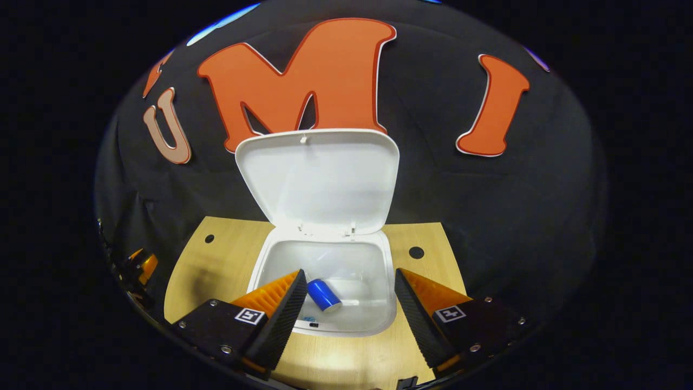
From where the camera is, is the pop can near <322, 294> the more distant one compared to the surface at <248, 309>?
Yes
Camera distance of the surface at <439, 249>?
50cm
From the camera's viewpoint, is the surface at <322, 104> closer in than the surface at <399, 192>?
Yes
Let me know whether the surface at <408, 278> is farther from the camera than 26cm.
No
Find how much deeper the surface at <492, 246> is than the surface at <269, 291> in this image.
34cm
